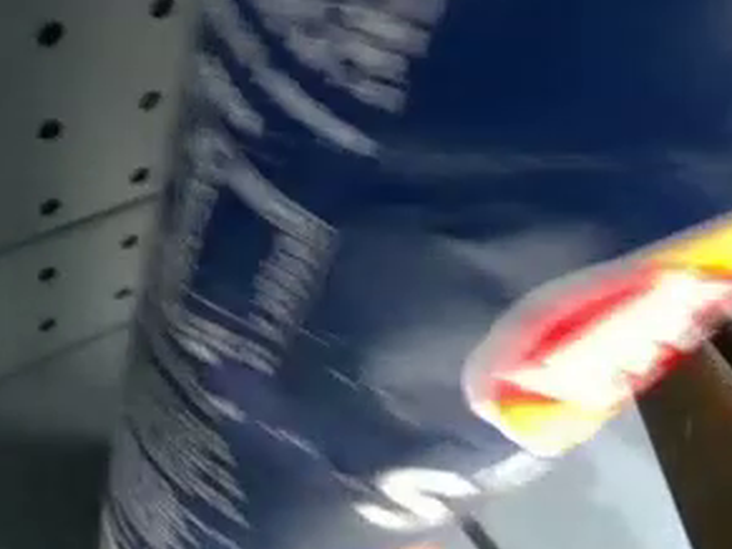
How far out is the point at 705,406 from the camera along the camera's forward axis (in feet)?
0.344

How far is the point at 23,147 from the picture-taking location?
0.166m

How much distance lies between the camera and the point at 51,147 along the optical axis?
17.1 cm

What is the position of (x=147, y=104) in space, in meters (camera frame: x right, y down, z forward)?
(-0.049, -0.038, 0.182)

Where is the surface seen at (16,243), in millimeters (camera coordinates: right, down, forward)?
(-83, -8, 186)

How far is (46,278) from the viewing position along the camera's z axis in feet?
0.678

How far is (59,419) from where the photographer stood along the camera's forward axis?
22.5 cm

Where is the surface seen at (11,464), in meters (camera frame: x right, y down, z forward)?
(-0.096, 0.052, 0.212)

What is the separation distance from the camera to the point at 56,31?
15.1 centimetres

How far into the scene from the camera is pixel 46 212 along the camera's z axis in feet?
0.615

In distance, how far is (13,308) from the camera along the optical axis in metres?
0.206

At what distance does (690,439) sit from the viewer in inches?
4.25
